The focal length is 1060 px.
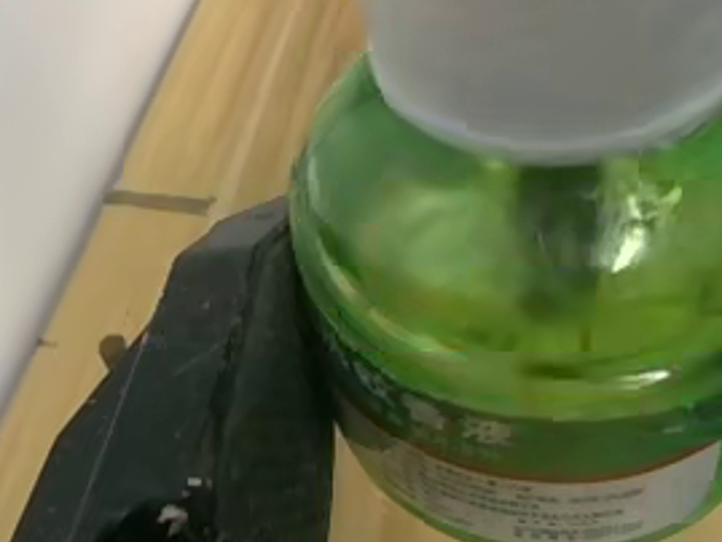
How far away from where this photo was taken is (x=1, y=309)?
37.0cm

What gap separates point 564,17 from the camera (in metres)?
0.06

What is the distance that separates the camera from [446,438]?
0.254 ft

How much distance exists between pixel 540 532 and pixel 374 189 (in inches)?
1.15

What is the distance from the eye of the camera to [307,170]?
82mm

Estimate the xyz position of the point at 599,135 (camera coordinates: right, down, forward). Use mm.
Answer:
(15, -8, 65)

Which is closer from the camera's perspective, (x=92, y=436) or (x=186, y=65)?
(x=92, y=436)

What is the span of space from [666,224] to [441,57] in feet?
0.06

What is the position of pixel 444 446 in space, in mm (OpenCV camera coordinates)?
(6, 12, 78)

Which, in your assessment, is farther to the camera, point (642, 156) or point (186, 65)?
point (186, 65)

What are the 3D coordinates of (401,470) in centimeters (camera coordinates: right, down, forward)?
(0.3, 1.5, 8.5)

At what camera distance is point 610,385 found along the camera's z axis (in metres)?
0.07

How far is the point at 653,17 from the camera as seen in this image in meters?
0.06

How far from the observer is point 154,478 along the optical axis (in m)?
0.07

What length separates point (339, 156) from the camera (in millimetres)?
78

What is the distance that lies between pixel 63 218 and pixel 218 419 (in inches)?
13.54

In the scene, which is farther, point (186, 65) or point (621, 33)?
point (186, 65)

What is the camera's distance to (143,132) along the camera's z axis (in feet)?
1.36

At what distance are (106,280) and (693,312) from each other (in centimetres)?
30.9
